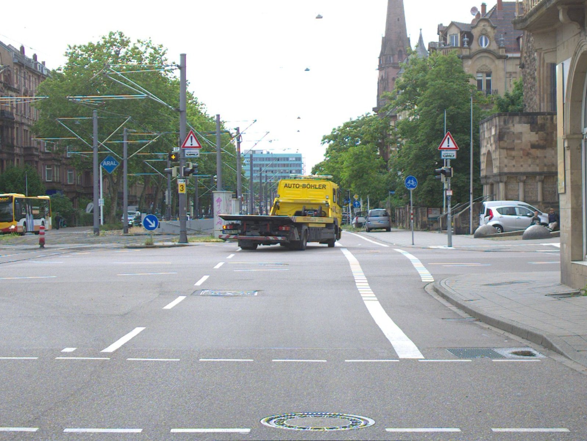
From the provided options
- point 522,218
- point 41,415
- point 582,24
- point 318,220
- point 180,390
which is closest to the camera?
point 41,415

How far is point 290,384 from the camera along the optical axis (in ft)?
34.6

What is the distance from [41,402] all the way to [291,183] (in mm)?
39769

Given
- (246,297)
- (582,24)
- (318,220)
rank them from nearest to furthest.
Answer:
(582,24) → (246,297) → (318,220)

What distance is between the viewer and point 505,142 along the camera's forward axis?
240ft

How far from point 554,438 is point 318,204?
40.8 meters

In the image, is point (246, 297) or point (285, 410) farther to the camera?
point (246, 297)

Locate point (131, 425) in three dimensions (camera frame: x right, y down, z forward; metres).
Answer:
(-1.10, 1.37, 8.52)

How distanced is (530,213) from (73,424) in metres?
56.9

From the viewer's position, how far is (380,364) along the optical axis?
1214cm

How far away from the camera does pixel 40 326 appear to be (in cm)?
1573

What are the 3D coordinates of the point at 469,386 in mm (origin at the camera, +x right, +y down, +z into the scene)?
(1466, 1373, 10491)

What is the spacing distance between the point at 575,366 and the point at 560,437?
3.96 m

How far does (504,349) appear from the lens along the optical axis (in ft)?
44.2

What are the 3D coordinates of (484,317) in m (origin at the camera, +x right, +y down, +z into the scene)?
(2.83, 1.42, 18.60)

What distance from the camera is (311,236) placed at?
44231 millimetres

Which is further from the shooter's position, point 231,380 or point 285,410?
point 231,380

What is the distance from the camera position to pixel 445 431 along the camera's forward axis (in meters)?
8.36

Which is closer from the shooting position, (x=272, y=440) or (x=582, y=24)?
(x=272, y=440)

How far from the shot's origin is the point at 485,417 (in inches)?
347

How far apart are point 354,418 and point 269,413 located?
0.62 metres

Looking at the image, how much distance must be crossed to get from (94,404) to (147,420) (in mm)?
797

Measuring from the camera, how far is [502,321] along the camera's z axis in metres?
17.0
